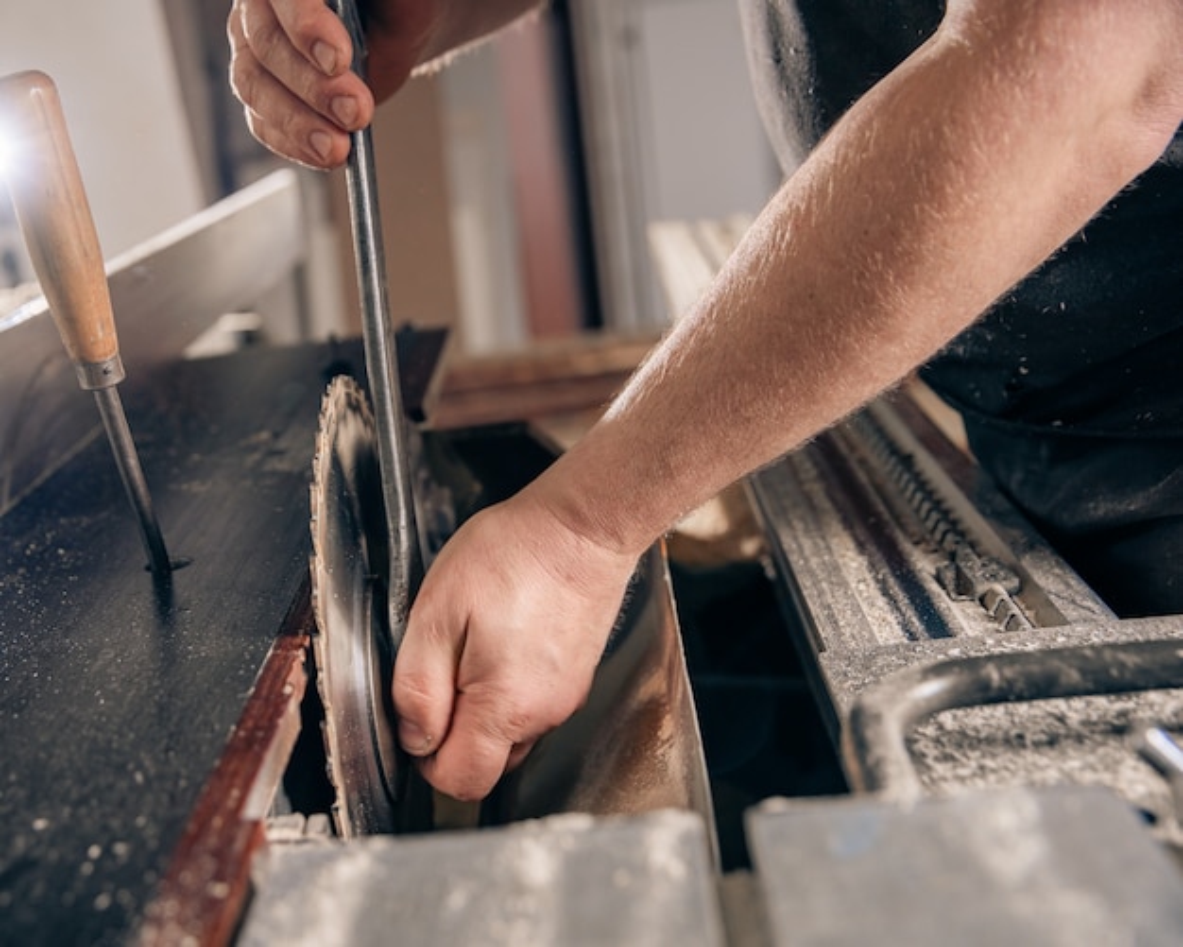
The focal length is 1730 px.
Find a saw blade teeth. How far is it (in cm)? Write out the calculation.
Location: (346, 607)
Endpoints: (339, 377), (354, 834)
Apparent size = √((354 − 339)² + (834 − 377)²) = 457 px
Real size ≈ 27.0 cm
Depth = focal length × real size / apparent size = 1730 × 27.0 / 457 = 102.2 cm
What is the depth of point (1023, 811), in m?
0.754
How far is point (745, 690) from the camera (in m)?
1.362
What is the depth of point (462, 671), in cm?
105.8
